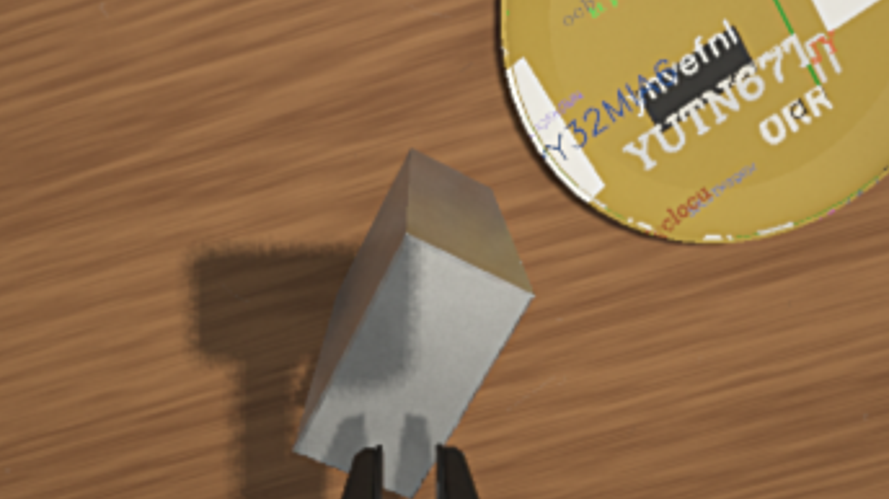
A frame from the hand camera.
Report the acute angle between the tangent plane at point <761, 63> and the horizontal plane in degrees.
Approx. 0°
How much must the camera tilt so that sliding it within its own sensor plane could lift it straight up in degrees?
Approx. 72°
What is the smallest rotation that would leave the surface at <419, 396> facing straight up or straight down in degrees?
Approx. 0°
